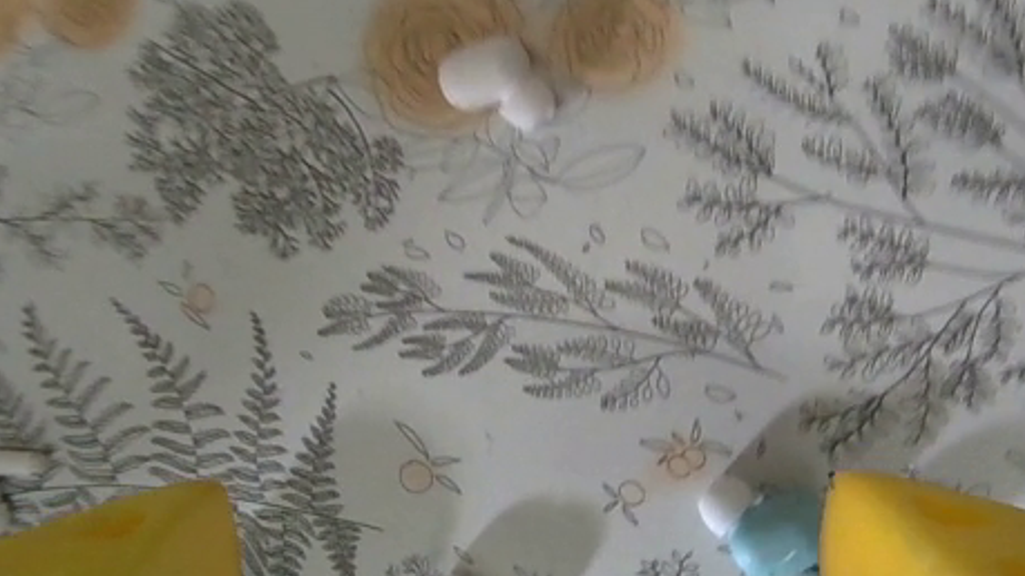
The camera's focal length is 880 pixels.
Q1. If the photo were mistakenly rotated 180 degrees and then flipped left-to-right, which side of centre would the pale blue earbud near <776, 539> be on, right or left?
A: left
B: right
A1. B: right

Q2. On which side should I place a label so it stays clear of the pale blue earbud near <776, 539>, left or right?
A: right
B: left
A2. B: left

